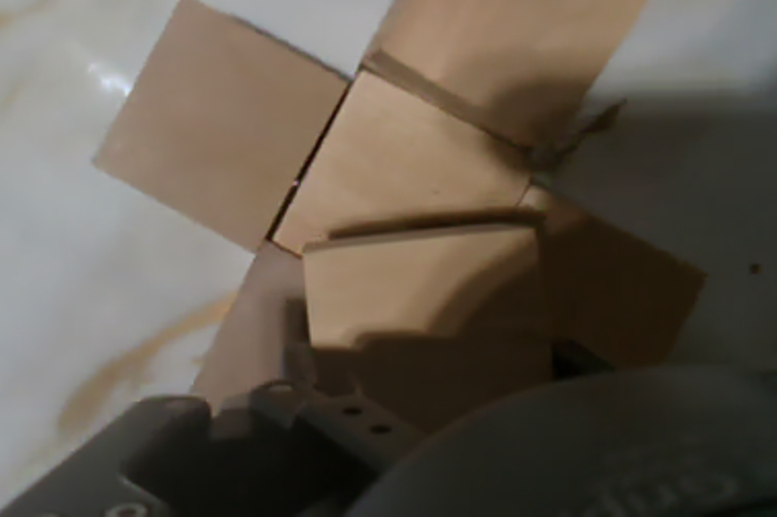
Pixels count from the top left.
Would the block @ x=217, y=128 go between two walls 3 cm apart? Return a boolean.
false
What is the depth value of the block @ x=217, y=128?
27.8 cm
